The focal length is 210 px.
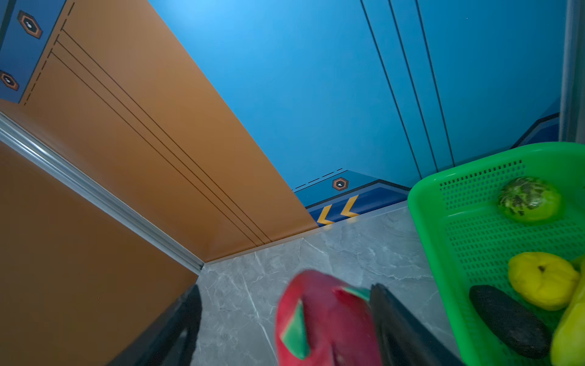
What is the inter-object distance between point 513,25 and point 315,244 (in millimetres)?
585

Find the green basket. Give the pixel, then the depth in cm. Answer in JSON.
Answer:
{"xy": [468, 241], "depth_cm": 40.1}

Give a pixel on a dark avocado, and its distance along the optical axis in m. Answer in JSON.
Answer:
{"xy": [509, 319], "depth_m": 0.270}

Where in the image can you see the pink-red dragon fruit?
(323, 323)

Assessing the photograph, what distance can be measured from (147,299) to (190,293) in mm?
899

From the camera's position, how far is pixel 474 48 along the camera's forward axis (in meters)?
0.357

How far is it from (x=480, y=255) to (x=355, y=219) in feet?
0.927

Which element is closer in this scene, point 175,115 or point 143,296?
point 175,115

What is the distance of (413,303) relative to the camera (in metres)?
0.391

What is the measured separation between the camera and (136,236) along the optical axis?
0.795m

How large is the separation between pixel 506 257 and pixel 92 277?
1057mm

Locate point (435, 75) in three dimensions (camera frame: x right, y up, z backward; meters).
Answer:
(0.285, 0.181, -0.390)

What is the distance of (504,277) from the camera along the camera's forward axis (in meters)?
0.340

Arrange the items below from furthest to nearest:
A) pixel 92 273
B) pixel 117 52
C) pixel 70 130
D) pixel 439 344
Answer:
pixel 92 273
pixel 70 130
pixel 117 52
pixel 439 344

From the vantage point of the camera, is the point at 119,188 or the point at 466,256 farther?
the point at 119,188

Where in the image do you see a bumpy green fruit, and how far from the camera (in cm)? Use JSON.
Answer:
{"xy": [529, 200], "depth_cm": 33.6}

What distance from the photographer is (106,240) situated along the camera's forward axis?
71.4 cm

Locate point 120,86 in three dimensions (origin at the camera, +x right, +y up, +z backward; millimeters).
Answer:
(-398, 204, -493)

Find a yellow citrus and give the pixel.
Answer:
[542,278]

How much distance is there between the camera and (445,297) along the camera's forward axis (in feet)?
0.961

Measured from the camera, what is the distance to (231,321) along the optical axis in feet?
2.007

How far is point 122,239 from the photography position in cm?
75.4
